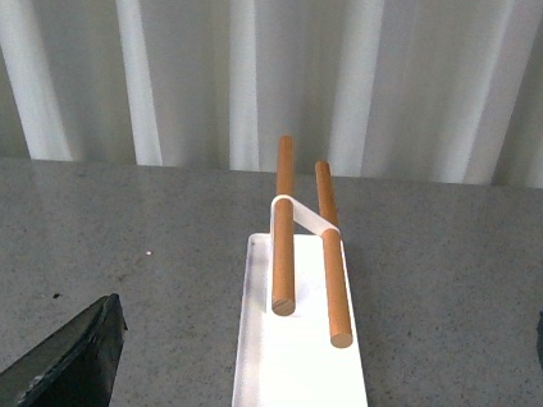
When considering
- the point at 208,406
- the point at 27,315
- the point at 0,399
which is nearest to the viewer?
the point at 0,399

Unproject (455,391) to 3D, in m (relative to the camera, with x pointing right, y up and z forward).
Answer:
(0.154, -0.157, 0.422)

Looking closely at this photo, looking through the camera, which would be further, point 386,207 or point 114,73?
point 114,73

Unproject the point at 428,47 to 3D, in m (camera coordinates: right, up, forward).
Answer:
(0.205, 0.203, 0.665)

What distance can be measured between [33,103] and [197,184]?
0.858ft

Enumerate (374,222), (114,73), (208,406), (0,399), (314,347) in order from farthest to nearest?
(114,73) → (374,222) → (314,347) → (208,406) → (0,399)

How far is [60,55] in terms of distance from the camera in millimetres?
696

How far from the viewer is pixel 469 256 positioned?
59.2 centimetres

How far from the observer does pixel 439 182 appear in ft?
2.472

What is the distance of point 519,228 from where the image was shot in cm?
64.8

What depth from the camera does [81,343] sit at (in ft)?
0.269

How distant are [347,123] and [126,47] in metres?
0.312

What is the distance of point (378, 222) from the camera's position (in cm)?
64.9

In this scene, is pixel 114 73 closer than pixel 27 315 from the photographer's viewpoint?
No

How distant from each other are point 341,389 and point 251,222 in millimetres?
270

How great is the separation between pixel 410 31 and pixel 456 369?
411mm

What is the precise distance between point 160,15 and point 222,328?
0.402 metres

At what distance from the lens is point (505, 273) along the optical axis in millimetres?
567

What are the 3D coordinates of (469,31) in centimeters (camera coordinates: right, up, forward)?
(25.3, 22.0, 65.0)

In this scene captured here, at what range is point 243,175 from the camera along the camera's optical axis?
0.749 meters

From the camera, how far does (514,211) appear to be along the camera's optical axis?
26.92 inches

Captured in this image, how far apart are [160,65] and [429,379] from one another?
50.2 cm

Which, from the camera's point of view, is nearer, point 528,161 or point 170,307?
point 170,307
